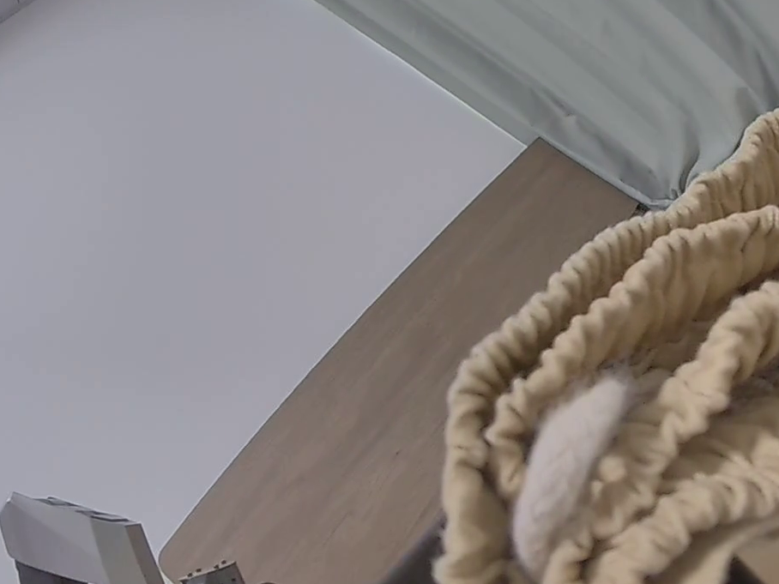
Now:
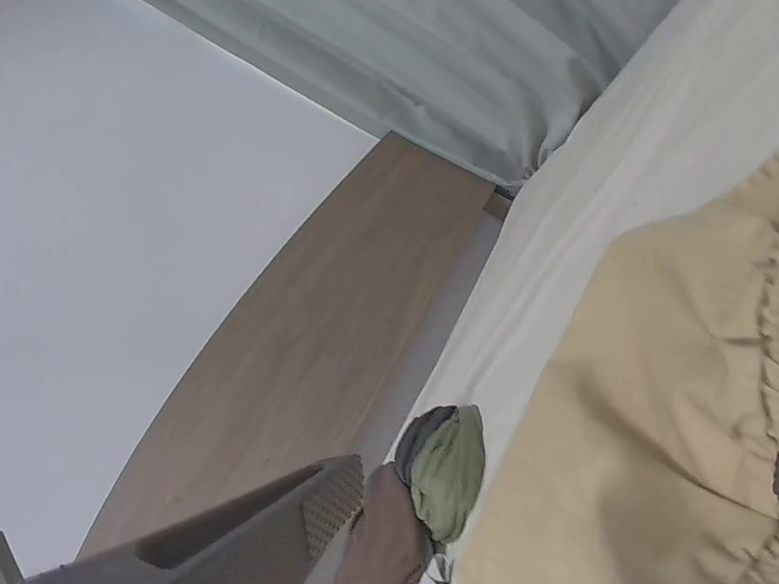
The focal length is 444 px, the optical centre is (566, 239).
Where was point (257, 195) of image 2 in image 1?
[406, 188]
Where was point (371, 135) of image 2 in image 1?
[518, 141]
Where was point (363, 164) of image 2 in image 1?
[511, 169]
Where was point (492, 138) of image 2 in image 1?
[642, 156]
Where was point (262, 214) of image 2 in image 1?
[409, 208]
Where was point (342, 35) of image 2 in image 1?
[501, 40]
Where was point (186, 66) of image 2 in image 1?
[337, 54]
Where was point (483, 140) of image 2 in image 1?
[632, 157]
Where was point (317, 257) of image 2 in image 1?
[463, 257]
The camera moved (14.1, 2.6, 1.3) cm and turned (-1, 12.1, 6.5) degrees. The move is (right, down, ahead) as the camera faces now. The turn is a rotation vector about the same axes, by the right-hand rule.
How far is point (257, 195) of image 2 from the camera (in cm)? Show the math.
In image 1: (406, 188)
Lens distortion: too large to triangulate
Depth ≈ 106.5 cm
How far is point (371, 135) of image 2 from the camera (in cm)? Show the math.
In image 1: (518, 141)
Lens distortion: too large to triangulate
Depth ≈ 134.9 cm
